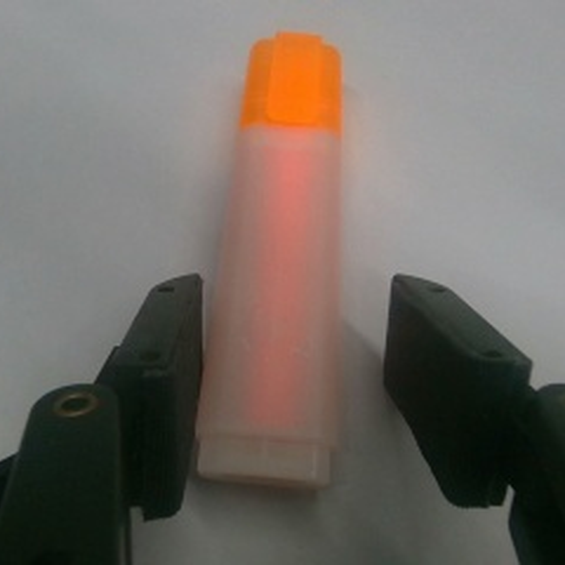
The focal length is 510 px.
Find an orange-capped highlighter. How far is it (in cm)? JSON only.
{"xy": [271, 359], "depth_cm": 9.8}
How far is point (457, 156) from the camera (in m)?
0.142
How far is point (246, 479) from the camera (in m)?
0.094
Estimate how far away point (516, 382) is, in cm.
6.4
